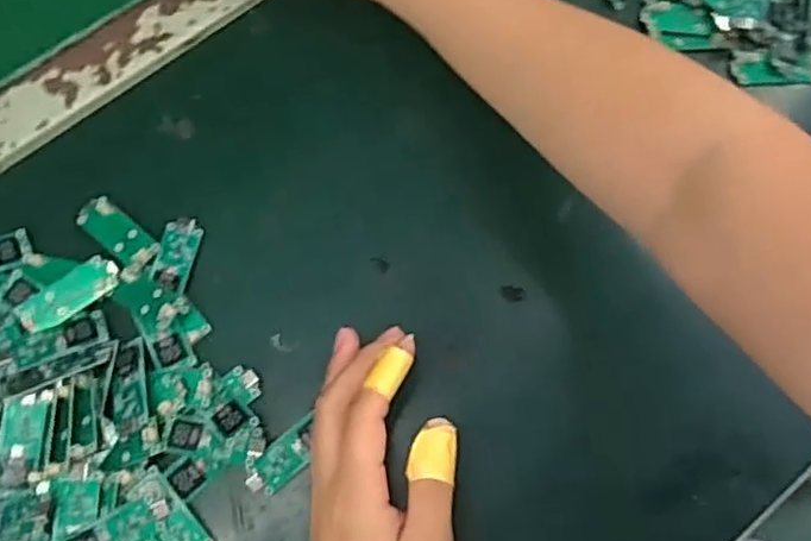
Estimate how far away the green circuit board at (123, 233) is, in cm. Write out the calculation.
Edges: (89, 202), (147, 267)
Real size: about 4.7 cm
Size in pixels = sqrt((147 - 89)^2 + (267 - 202)^2) = 87 px
Focal length: about 740 px
Distance from the camera = focal length * real size / size in pixels = 740 * 4.7 / 87 = 40.0 cm
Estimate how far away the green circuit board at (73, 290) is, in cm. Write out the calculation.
Edges: (22, 326), (115, 264)
Real size: about 5.8 cm
Size in pixels = sqrt((115 - 22)^2 + (326 - 264)^2) = 112 px
Distance from the camera = focal length * real size / size in pixels = 740 * 5.8 / 112 = 38.3 cm
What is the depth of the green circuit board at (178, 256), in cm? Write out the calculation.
Edges: (190, 218), (167, 290)
Real size: about 4.0 cm
Size in pixels = sqrt((190 - 167)^2 + (290 - 218)^2) = 76 px
Distance from the camera = focal length * real size / size in pixels = 740 * 4.0 / 76 = 38.9 cm
